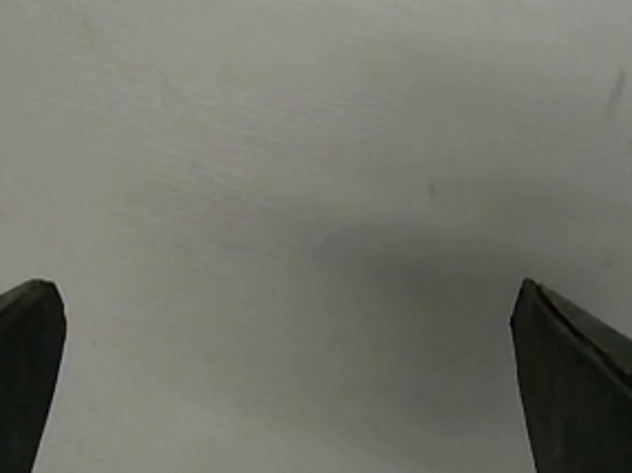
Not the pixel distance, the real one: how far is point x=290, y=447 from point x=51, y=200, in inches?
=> 5.0
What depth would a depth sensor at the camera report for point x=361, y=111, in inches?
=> 11.2
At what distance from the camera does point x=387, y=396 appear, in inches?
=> 12.3
